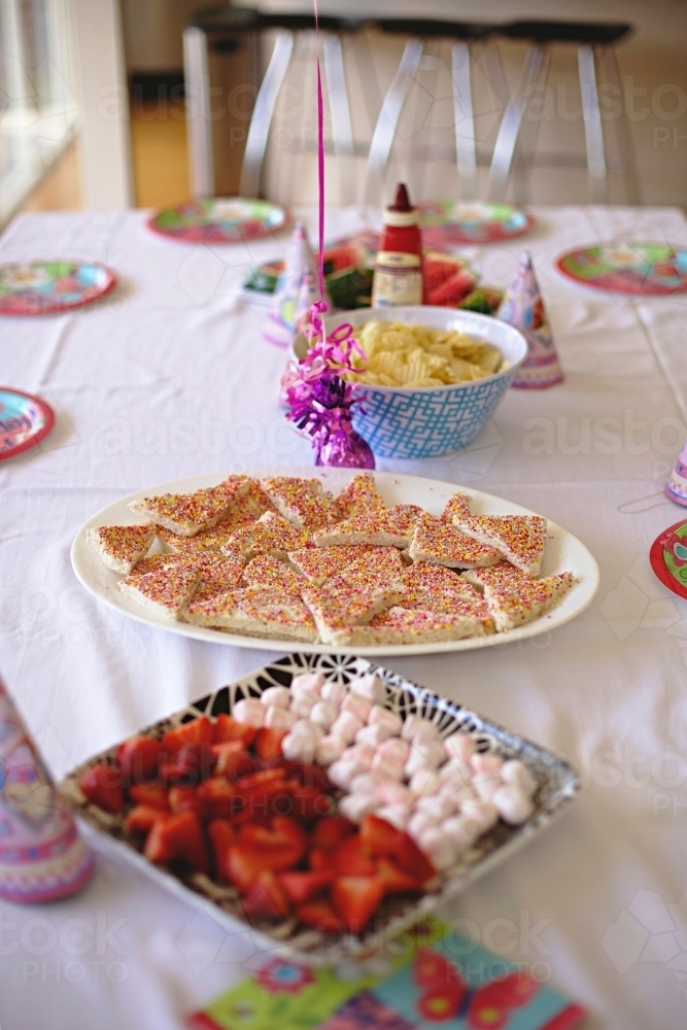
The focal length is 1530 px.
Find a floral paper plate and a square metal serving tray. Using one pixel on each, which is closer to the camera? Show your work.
Floral paper plate: at (219, 220), depth ≈ 233.2 cm
Square metal serving tray: at (397, 905), depth ≈ 108.2 cm
Comparison: 108.2 < 233.2
Answer: square metal serving tray
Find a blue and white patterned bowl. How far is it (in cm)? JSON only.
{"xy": [431, 405], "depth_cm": 156.6}
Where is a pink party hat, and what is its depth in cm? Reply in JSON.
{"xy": [531, 330], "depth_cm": 178.2}
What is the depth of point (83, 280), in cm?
208.9
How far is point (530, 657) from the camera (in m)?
1.335
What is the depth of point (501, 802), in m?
1.131
